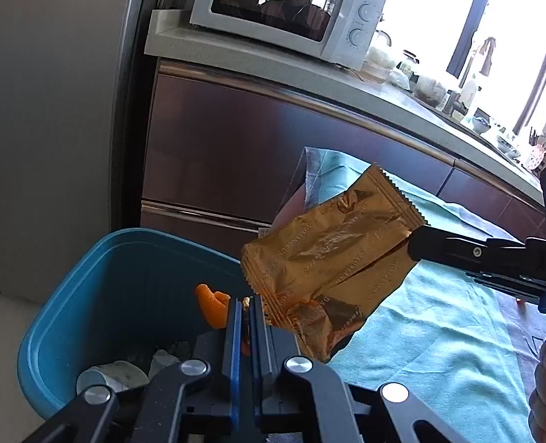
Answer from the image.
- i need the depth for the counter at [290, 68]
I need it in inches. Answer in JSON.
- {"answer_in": 20.2}
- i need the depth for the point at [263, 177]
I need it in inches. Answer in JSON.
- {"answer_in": 25.8}
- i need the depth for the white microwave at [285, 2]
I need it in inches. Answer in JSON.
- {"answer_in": 23.2}
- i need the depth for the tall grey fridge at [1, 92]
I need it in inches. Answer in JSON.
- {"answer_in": 13.9}
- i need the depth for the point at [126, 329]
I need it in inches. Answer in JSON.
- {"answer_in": 12.1}
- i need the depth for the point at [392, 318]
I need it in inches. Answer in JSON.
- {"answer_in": 8.6}
